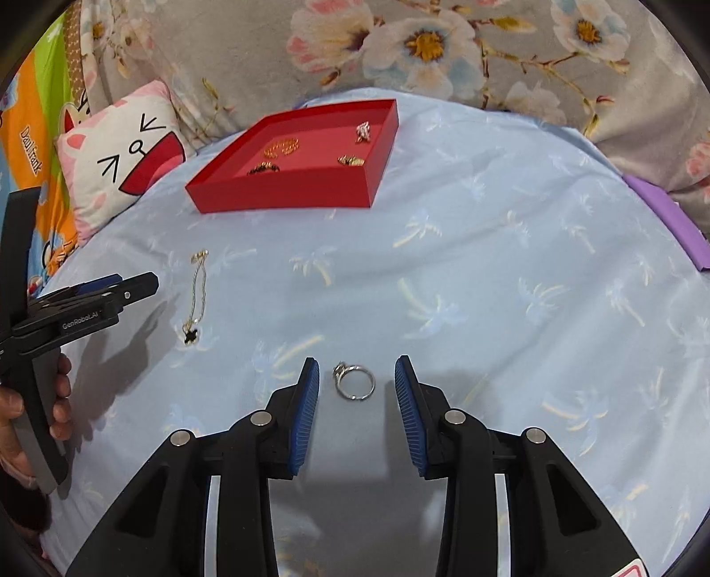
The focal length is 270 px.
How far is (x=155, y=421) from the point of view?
0.136m

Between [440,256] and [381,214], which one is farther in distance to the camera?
[381,214]

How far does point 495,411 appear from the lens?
121mm

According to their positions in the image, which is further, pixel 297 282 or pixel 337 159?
pixel 337 159

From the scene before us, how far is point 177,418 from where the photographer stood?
138 mm

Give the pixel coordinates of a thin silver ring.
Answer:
(354, 381)

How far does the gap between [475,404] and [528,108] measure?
53.6 centimetres

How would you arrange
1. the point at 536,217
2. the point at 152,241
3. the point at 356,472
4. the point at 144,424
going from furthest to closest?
1. the point at 152,241
2. the point at 536,217
3. the point at 144,424
4. the point at 356,472

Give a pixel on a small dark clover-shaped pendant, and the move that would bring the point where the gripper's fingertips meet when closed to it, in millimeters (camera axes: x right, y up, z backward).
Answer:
(191,333), offset (-129, 9, -54)

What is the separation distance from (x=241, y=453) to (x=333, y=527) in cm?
7.5

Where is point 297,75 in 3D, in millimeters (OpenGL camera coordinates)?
(-118, 451, -412)

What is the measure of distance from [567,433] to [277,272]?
0.758 ft

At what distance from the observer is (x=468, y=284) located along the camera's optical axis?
18.2 centimetres

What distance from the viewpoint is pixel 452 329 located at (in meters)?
0.160

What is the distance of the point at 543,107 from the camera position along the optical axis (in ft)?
1.079

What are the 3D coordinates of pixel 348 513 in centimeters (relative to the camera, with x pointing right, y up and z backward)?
(-0.4, -10.0, -9.9)

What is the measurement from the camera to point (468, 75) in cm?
34.3

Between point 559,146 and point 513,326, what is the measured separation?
0.371 metres

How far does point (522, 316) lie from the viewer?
0.158 meters
